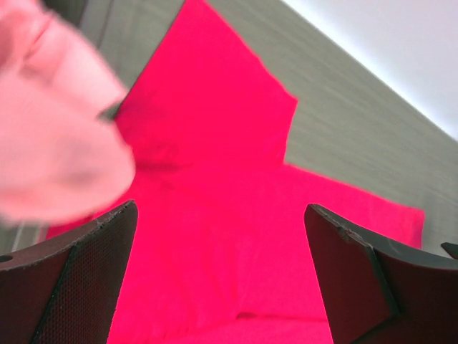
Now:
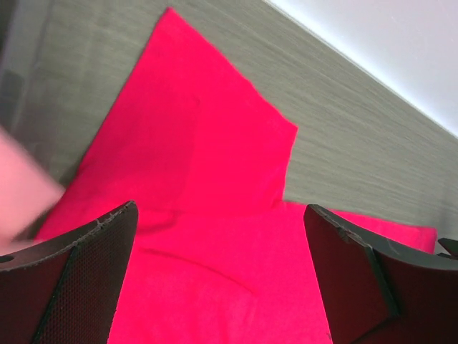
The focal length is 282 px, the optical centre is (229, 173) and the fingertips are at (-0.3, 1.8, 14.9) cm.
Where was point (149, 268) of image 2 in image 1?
[172, 203]
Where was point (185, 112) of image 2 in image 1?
[203, 77]
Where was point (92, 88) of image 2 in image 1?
[132, 48]
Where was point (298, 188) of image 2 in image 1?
[297, 154]
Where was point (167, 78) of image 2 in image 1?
[190, 47]
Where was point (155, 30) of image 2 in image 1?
[182, 7]
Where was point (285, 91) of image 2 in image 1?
[287, 69]
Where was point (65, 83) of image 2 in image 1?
[112, 42]
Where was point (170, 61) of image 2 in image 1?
[193, 33]
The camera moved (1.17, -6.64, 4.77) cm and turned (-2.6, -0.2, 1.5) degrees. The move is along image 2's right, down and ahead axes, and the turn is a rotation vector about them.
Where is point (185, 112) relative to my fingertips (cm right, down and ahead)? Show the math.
In image 1: (203, 77)
Lens distortion: small
Corrected for the turn = (203, 77) rotated by (2.6, 0.2, -1.5) degrees = (201, 63)
Shift in y = 63 − 112 = -49 px
Pixels from centre = 63 − 173 = -110 px
Depth = (focal length × move down − pixels from centre × move ahead) ÷ shift = (282 × (-6.64) − (-110) × 4.77) ÷ (-49) = (-1872.48 − (-524.7)) ÷ (-49) = -1347.78 ÷ (-49) = 27.5 cm
Right of the camera = (x − centre x) × depth ÷ focal length = (185 − 229) × 27.5 ÷ 282 = -4.3 cm
Down from the camera = (y − centre y) × depth ÷ focal length = (112 − 173) × 27.5 ÷ 282 = -5.9 cm
Offset = (right, down, depth) − fingertips = (-4.3, -5.9, 27.5) − (-0.3, 1.8, 14.9) = (-4.0, -7.7, 12.6) cm
Is that point where the fingertips would close? no
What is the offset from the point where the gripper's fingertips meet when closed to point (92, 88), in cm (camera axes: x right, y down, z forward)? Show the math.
In image 1: (132, 48)
Lens distortion: small
Corrected for the turn = (132, 48) rotated by (2.6, 0.2, -1.5) degrees = (128, 35)
Shift in y = 35 − 88 = -53 px
Pixels from centre = 35 − 173 = -138 px
Depth = (focal length × move down − pixels from centre × move ahead) ÷ shift = (282 × (-6.64) − (-138) × 4.77) ÷ (-53) = (-1872.48 − (-658.26)) ÷ (-53) = -1214.22 ÷ (-53) = 22.9 cm
Right of the camera = (x − centre x) × depth ÷ focal length = (92 − 229) × 22.9 ÷ 282 = -11.1 cm
Down from the camera = (y − centre y) × depth ÷ focal length = (88 − 173) × 22.9 ÷ 282 = -6.9 cm
Offset = (right, down, depth) − fingertips = (-11.1, -6.9, 22.9) − (-0.3, 1.8, 14.9) = (-10.8, -8.7, 8.0) cm
Is that point where the fingertips would close? no
